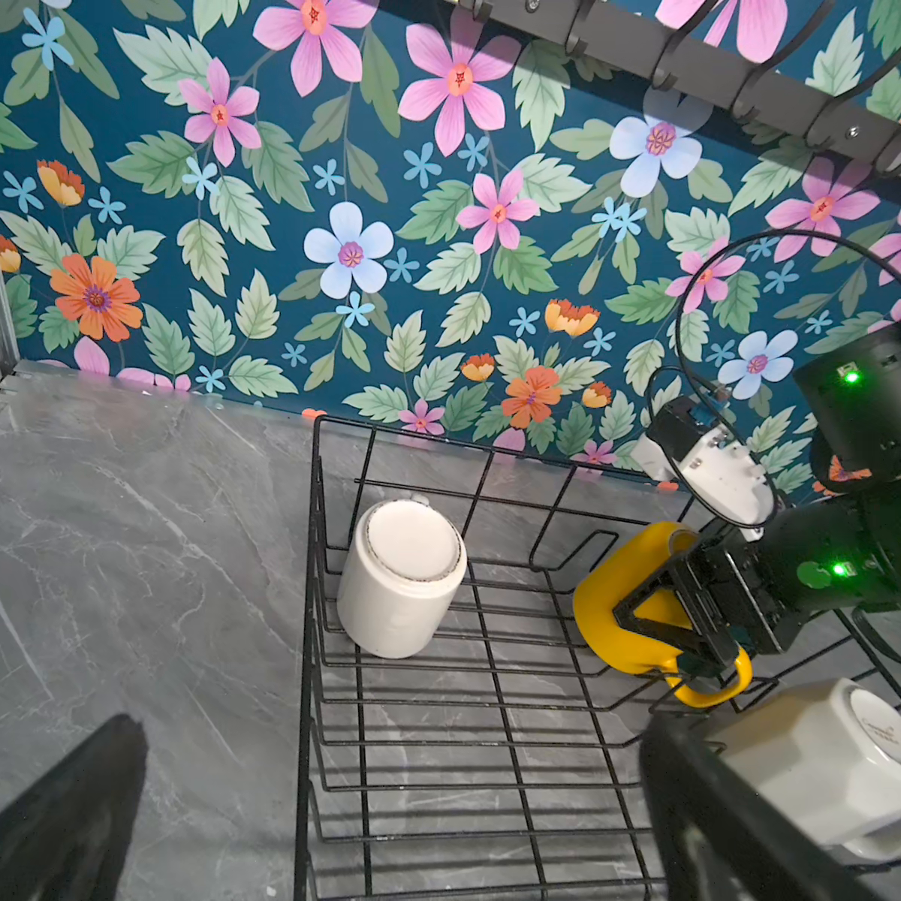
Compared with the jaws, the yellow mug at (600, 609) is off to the right.
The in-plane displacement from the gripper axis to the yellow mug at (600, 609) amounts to 0.152 meters to the right and 0.182 meters down.
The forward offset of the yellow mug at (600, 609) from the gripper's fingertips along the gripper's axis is 0.227 meters.
